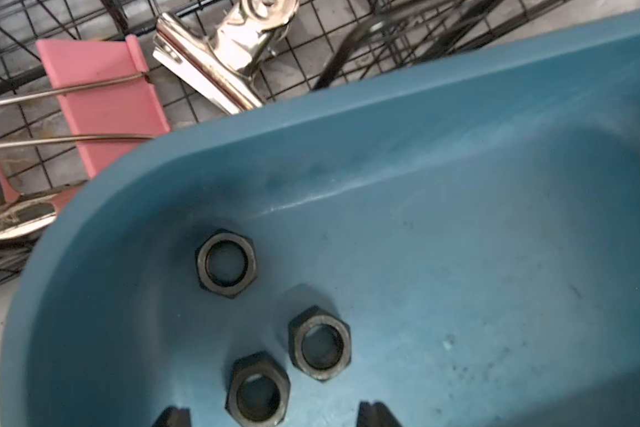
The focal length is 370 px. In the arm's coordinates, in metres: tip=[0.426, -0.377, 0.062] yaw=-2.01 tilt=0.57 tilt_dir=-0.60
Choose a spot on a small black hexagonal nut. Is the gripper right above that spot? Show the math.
Small black hexagonal nut: pixel (225, 289)
Where the gripper would land: (264, 372)
Offset right in the picture ~ -0.014 m
Offset up in the picture ~ 0.027 m
Picture right, in the arm's axes = (cos(yaw), sin(yaw)) = (cos(-2.01), sin(-2.01)) = (-0.425, -0.905)
Picture up, in the arm's axes = (-sin(yaw), cos(yaw)) = (0.905, -0.425)
Move = offset right * picture right + offset up * picture up = -0.014 * (-0.425, -0.905) + 0.027 * (0.905, -0.425) = (0.030, 0.001) m
Target = tip + move = (0.426, -0.377) + (0.030, 0.001) = (0.456, -0.376) m
Length of the move = sqrt(0.030**2 + 0.001**2) = 0.030 m
Lined up (within 0.02 m)? 0.030 >= 0.02, so no
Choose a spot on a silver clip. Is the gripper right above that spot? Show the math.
Silver clip: pixel (214, 62)
Where the gripper would land: (264, 372)
Offset right in the picture ~ -0.017 m
Offset up in the picture ~ 0.100 m
Picture right, in the arm's axes = (cos(yaw), sin(yaw)) = (cos(-2.01), sin(-2.01)) = (-0.425, -0.905)
Picture up, in the arm's axes = (-sin(yaw), cos(yaw)) = (0.905, -0.425)
Move = offset right * picture right + offset up * picture up = -0.017 * (-0.425, -0.905) + 0.100 * (0.905, -0.425) = (0.098, -0.027) m
Target = tip + move = (0.426, -0.377) + (0.098, -0.027) = (0.524, -0.404) m
Length of the move = sqrt(0.098**2 + (-0.027)**2) = 0.102 m
Lined up (within 0.02 m)? 0.102 >= 0.02, so no
